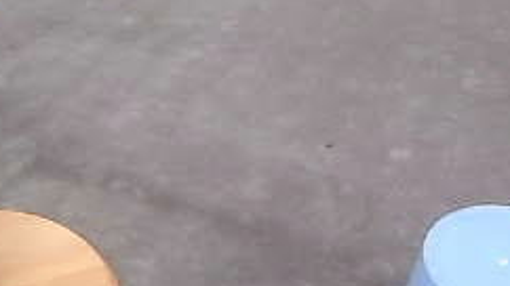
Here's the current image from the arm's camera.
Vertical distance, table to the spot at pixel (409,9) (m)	0.000
